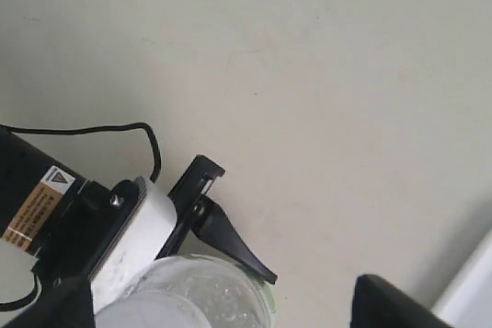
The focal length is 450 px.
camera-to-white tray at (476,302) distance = 33 centimeters.
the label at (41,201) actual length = 5 centimeters.
